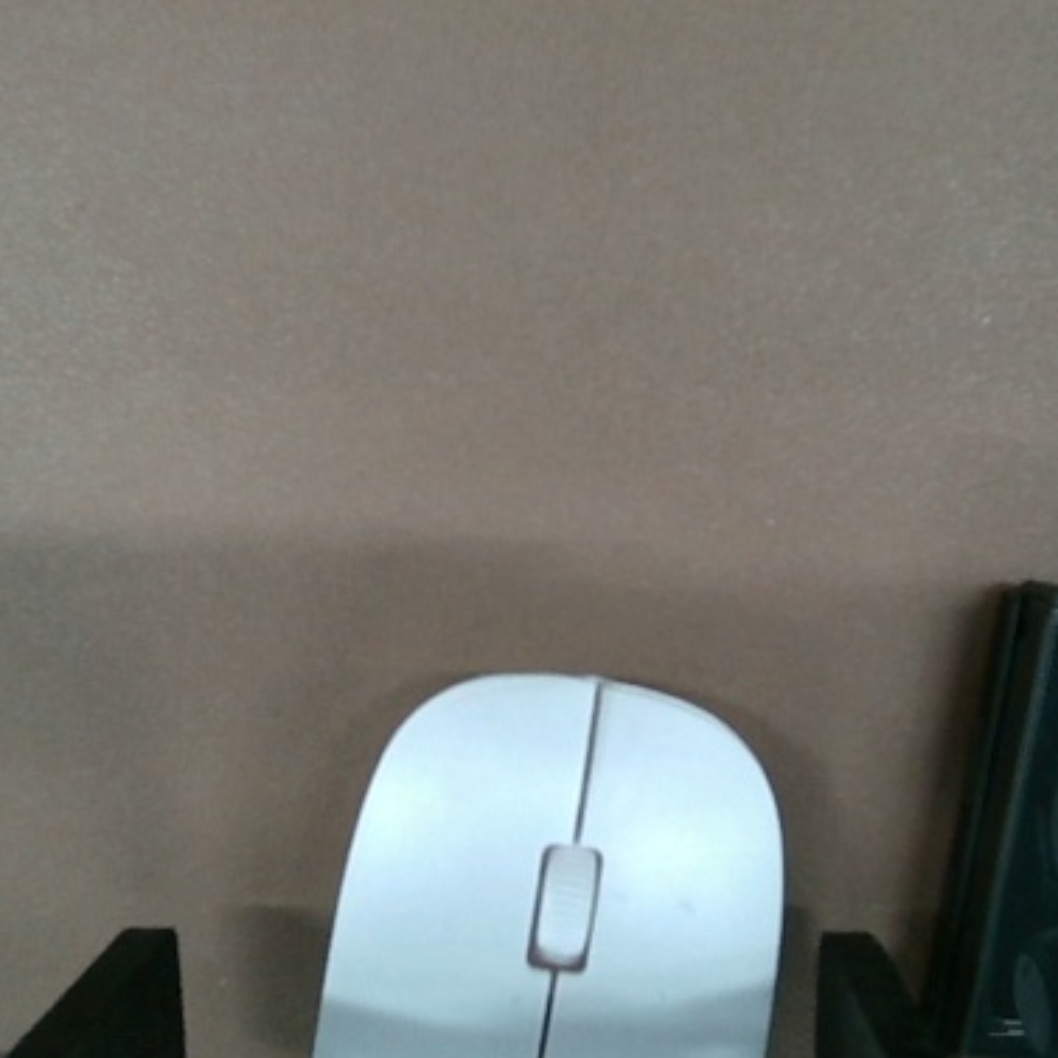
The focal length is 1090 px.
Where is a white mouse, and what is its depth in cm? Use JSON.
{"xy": [540, 1050], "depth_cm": 13.0}
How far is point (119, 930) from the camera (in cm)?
15.4
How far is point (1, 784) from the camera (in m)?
0.152
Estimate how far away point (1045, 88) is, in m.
0.139
